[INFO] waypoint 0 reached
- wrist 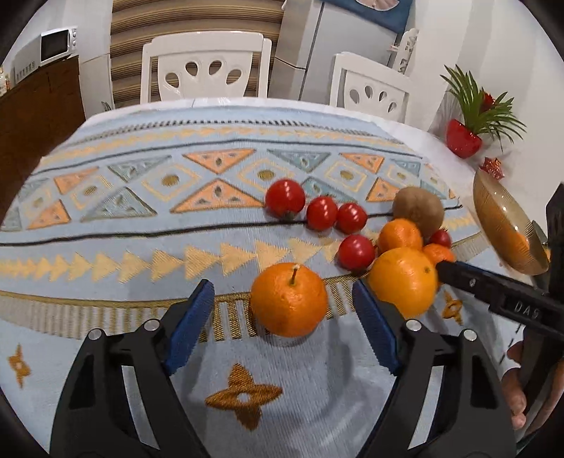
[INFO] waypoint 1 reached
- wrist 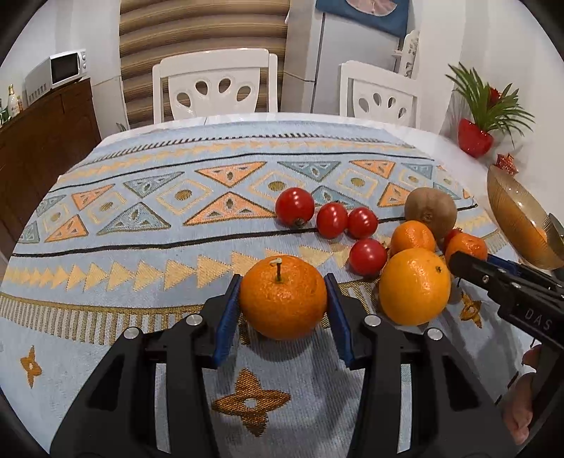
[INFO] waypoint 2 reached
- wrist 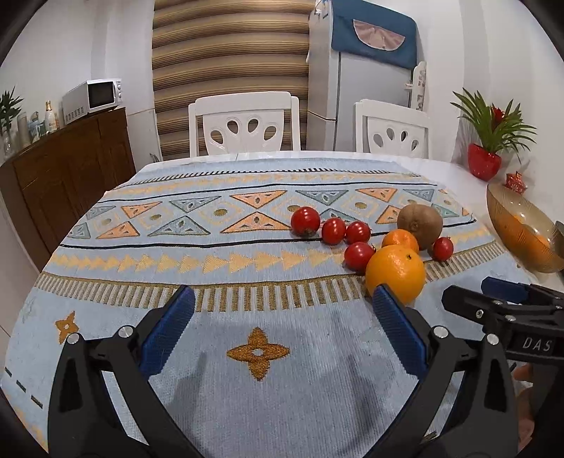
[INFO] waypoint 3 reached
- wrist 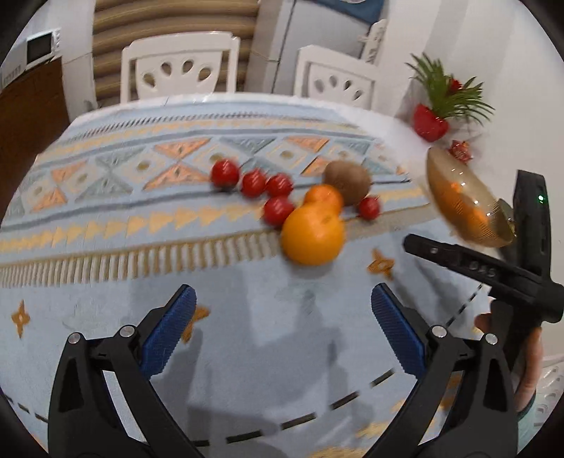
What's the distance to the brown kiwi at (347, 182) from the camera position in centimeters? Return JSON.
{"answer_cm": 23.7}
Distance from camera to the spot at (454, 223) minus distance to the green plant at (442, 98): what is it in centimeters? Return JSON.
{"answer_cm": -21.5}
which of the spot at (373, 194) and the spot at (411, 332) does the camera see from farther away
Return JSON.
{"answer": "spot at (373, 194)"}
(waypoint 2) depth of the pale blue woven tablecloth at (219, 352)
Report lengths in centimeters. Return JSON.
{"answer_cm": 13.6}
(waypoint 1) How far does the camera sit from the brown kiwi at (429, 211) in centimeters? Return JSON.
{"answer_cm": 17.4}
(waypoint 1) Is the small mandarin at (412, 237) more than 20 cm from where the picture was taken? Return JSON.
{"answer": false}
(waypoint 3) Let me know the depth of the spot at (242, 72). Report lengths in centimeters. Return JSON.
{"answer_cm": 135.6}
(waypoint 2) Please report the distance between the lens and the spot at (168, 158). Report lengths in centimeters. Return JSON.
{"answer_cm": 168.0}
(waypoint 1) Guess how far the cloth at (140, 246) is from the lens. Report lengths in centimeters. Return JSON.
{"answer_cm": 15.9}
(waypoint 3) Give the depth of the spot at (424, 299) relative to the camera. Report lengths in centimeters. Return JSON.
{"answer_cm": 19.8}
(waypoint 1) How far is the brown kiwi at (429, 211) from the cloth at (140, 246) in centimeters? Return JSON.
{"answer_cm": 26.6}
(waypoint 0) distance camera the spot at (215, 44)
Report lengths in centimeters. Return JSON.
{"answer_cm": 41.4}
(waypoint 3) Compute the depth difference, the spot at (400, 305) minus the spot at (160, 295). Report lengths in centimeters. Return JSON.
{"answer_cm": -6.5}
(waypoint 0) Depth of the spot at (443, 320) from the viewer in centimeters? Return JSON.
{"answer_cm": 14.6}
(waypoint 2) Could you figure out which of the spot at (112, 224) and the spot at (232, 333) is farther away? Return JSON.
{"answer": "spot at (112, 224)"}
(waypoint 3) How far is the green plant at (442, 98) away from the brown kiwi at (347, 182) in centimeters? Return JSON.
{"answer_cm": 68.5}
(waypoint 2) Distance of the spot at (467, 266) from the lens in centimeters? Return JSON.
{"answer_cm": 19.8}
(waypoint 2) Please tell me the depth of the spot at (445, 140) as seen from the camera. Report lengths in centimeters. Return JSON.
{"answer_cm": 65.4}
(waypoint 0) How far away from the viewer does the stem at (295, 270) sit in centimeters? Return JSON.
{"answer_cm": 11.7}
